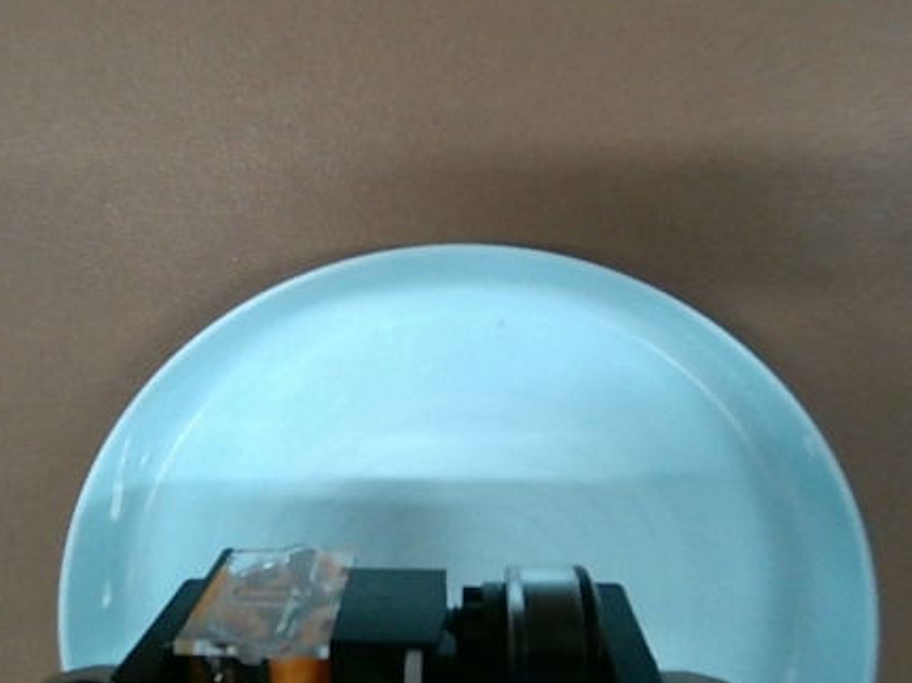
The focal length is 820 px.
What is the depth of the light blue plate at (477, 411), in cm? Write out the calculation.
Physical size ≈ 16.6 cm
Edges: (108, 440), (856, 511)
Size in the image = √((856 − 108)² + (511 − 440)²) = 751 px
Distance = focal length × physical size / size in the image = 820 × 16.6 / 751 = 18.1 cm
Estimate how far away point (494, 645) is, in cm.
12.8
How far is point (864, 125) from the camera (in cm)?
18.4
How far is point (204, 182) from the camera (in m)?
0.188
